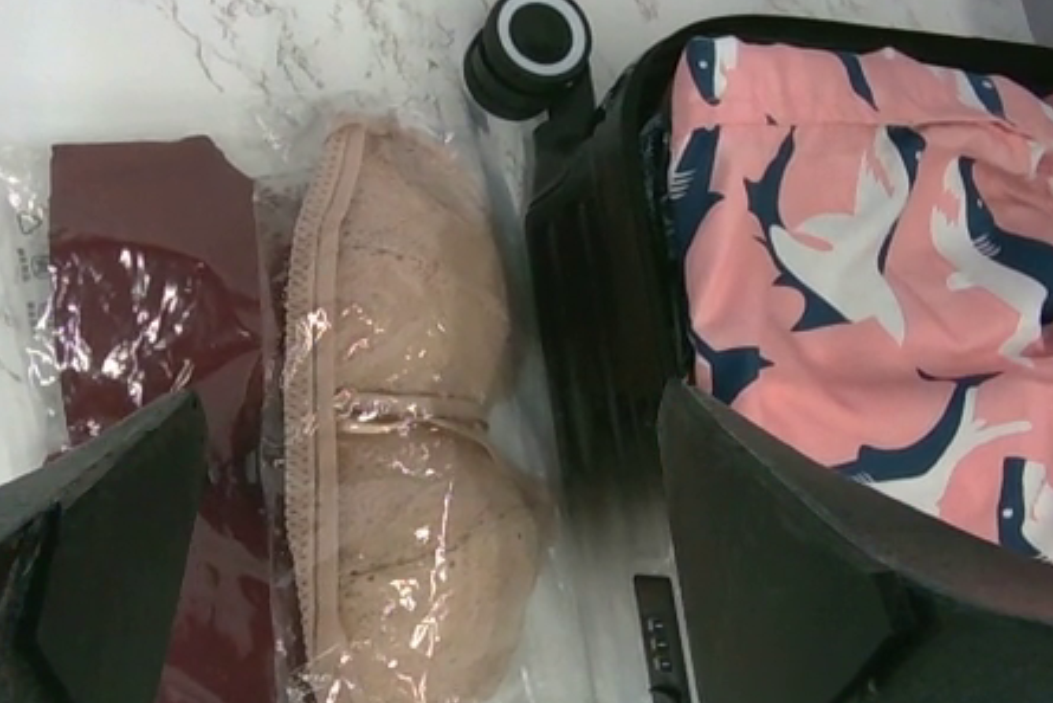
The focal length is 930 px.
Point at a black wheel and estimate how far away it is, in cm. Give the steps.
Location: (528, 55)
Endpoints: (483, 27), (579, 84)
Apparent size = sqrt((579 - 483)^2 + (84 - 27)^2) = 112 px
Actual size ≈ 5.5 cm
Distance = focal length * actual size / apparent size = 930 * 5.5 / 112 = 45.7 cm
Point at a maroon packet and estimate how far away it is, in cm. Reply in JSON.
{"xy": [150, 221], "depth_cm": 37.3}
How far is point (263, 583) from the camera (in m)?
0.35
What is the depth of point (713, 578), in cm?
12.0
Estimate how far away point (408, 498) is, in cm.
36.9
